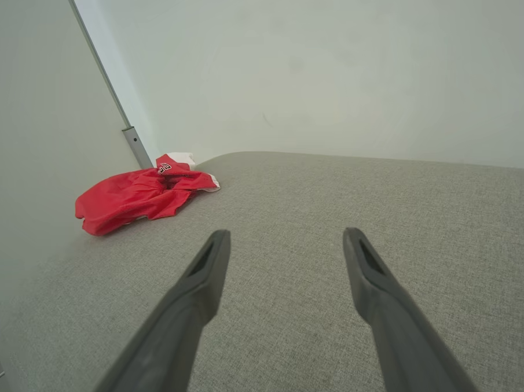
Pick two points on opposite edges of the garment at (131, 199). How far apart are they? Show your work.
Actual size ≈ 16.7 cm
Endpoints: (83, 219), (203, 172)
Size in pixels = √((203 − 83)² + (219 − 172)²) = 129 px
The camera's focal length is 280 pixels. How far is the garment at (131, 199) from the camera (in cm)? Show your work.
Distance = focal length × actual size ÷ size in pixels = 280 × 16.7 ÷ 129 = 36.2 cm
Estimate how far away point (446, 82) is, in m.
0.461
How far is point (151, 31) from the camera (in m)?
0.793
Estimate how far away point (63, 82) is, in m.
0.812
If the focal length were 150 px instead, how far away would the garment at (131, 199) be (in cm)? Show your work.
Distance = focal length × actual size ÷ size in pixels = 150 × 16.7 ÷ 129 = 19.4 cm
